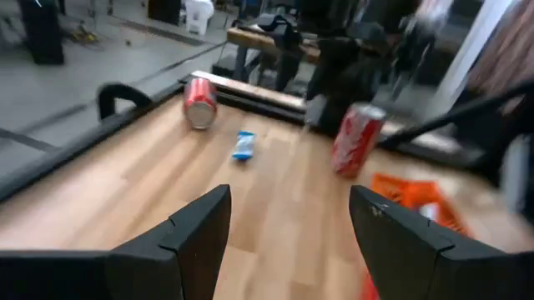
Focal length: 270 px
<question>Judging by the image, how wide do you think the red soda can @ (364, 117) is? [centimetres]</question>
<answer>approx. 6.2cm</answer>
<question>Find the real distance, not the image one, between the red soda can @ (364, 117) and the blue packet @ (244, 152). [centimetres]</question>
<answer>approx. 20.5cm</answer>
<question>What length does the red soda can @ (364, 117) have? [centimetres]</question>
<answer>approx. 12.9cm</answer>
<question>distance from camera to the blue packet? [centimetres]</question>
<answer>approx. 46.2cm</answer>
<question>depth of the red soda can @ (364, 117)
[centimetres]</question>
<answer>approx. 43.2cm</answer>
